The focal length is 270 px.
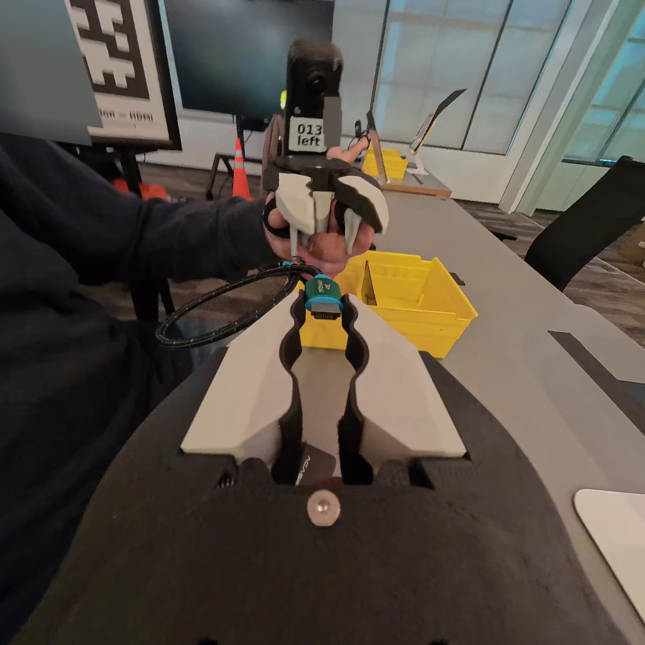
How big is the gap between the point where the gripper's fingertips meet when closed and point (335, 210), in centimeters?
14.6

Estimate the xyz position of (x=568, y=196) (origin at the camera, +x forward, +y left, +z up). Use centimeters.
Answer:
(428.6, -389.8, 199.3)

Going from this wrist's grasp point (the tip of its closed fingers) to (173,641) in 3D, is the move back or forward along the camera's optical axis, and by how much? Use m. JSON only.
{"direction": "back", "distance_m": 0.116}

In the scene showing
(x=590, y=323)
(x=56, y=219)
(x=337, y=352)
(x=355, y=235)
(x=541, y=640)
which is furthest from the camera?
(x=590, y=323)

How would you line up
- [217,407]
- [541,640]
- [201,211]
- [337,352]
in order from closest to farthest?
1. [541,640]
2. [217,407]
3. [201,211]
4. [337,352]

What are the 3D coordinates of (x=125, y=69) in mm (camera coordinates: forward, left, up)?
(543, 396, 508)

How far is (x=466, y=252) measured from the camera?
930mm

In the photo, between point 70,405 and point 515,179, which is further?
point 515,179

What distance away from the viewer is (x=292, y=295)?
0.13 m

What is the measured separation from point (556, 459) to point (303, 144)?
1.555 ft

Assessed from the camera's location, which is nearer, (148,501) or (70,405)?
(148,501)

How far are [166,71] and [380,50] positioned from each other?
15.281 feet

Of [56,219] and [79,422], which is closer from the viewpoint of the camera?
[79,422]

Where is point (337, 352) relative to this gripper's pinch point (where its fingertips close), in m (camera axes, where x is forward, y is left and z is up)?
(0.307, -0.025, -0.066)

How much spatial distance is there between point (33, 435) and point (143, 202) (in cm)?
30.0

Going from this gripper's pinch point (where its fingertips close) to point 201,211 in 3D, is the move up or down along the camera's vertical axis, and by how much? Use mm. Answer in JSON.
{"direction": "up", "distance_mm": 132}

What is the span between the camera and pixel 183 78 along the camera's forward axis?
2.97 metres

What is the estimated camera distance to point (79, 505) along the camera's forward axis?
0.779 ft

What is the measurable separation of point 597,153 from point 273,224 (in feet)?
19.93

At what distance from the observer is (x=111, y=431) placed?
271 millimetres

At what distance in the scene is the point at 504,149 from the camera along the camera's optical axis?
427.5 centimetres

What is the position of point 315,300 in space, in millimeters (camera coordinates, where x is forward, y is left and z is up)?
(132, 3, 11)

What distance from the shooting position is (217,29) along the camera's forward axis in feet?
8.93

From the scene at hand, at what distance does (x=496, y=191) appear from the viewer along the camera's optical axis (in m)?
4.59

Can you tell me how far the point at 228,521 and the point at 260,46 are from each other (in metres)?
3.98

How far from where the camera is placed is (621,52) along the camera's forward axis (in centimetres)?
339.4

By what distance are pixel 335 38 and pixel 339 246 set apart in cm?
489.8
